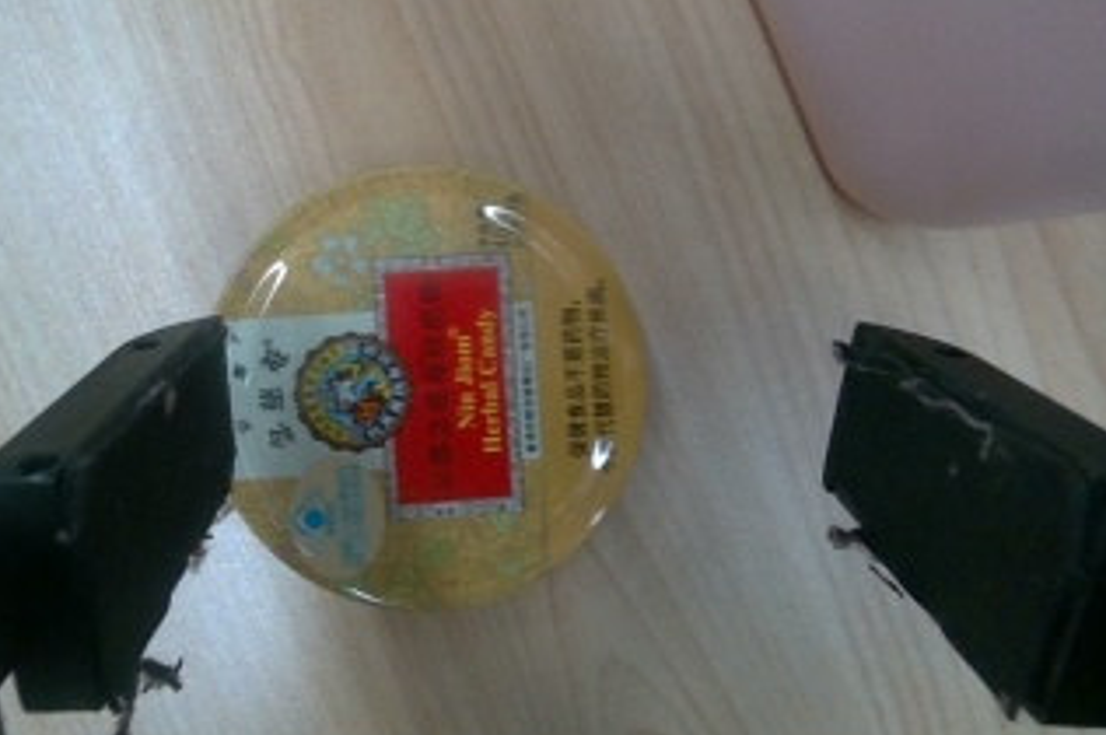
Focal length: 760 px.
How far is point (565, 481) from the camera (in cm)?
12.0
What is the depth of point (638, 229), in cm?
14.4
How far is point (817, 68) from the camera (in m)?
0.132
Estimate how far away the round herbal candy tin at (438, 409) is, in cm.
11.9
